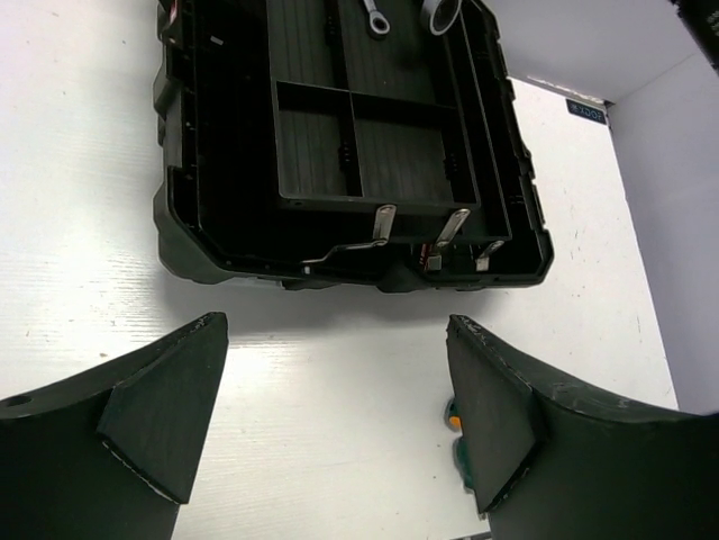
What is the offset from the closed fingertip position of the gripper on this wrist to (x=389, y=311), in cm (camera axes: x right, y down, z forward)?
(5.2, 2.8, 39.0)

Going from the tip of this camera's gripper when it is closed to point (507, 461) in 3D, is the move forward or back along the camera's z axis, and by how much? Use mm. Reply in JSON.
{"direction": "back", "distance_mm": 59}

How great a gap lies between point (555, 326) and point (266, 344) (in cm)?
43.6

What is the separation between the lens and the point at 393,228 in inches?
14.57

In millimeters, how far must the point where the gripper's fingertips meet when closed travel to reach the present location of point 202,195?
200

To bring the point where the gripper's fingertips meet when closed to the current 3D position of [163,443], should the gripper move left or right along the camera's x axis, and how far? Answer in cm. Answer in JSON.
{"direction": "left", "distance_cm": 3.8}

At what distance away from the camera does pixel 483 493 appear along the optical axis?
0.108 metres

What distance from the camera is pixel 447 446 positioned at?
524 mm

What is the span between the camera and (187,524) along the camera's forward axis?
1.286 ft

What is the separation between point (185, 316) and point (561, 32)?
2.430 ft

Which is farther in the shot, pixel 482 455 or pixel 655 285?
pixel 655 285

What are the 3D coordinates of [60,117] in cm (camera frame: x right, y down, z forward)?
(-29.4, -15.8, 44.0)

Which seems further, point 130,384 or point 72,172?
point 72,172

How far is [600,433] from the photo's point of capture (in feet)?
0.186

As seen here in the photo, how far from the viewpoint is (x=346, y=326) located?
0.511 metres

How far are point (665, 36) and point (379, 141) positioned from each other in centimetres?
72.5

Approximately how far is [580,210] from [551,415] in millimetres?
787

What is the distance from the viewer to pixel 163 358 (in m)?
0.102

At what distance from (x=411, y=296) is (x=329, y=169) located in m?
0.277

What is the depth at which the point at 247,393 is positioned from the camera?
17.53 inches

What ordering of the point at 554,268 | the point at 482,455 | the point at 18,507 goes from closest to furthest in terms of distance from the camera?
1. the point at 18,507
2. the point at 482,455
3. the point at 554,268

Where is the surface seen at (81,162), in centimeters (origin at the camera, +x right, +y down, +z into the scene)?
(-27.0, -11.2, 43.7)

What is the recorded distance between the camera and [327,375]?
48.6 cm

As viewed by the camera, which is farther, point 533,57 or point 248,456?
point 533,57

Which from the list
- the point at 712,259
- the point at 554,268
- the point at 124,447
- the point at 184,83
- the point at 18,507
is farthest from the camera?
the point at 712,259

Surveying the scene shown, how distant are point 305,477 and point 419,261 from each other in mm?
248

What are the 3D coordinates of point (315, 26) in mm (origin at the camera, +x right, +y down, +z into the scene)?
(-29, -197, 349)
